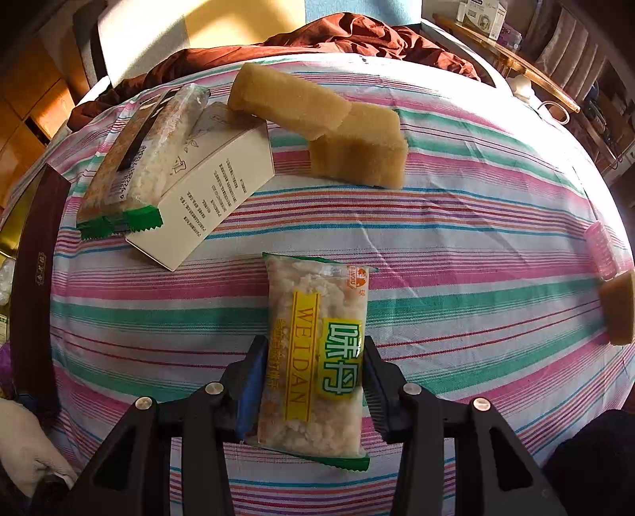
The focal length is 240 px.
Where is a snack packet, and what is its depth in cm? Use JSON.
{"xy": [318, 300], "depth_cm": 11.0}
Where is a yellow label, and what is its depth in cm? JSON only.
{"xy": [301, 368], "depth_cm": 10.0}
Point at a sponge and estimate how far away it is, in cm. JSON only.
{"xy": [301, 106], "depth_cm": 9.2}
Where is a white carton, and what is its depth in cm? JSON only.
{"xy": [226, 160], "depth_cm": 11.2}
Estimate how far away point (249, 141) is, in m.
0.11
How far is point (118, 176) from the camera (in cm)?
7.7
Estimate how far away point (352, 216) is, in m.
0.15
